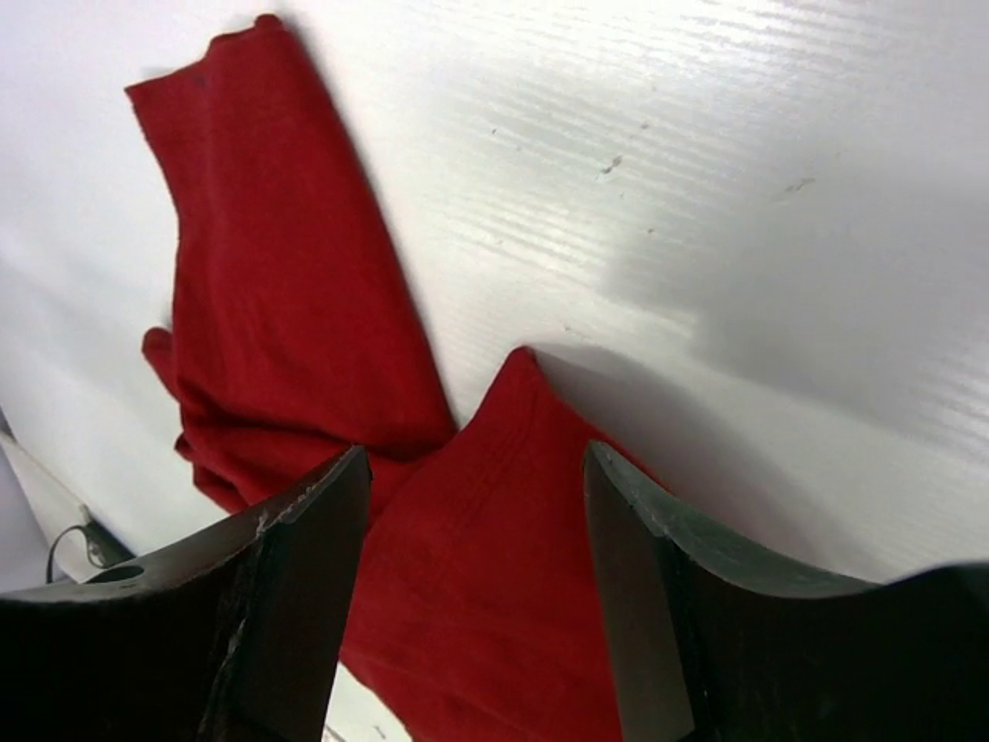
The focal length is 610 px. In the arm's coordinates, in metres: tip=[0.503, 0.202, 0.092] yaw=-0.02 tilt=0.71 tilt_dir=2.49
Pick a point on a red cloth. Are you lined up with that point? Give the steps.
Red cloth: at (294, 359)
Going straight down, the gripper lands at: (585, 365)
Offset right in the image: about -0.119 m
Offset up in the image: about -0.020 m
Image right, in the arm's axes = (cos(yaw), sin(yaw)) = (cos(-0.02), sin(-0.02)) = (1.000, -0.020)
Image up, in the arm's axes = (-sin(yaw), cos(yaw)) = (0.020, 1.000)
Move = offset right * image right + offset up * image up = -0.119 * (1.000, -0.020) + (-0.020) * (0.020, 1.000) = (-0.119, -0.018) m
Goal = tip + move = (0.503, 0.202) + (-0.119, -0.018) = (0.384, 0.184) m
Length of the move = sqrt((-0.119)^2 + (-0.018)^2) = 0.120 m
Lined up (within 0.02 m)? 0.120 >= 0.02, so no
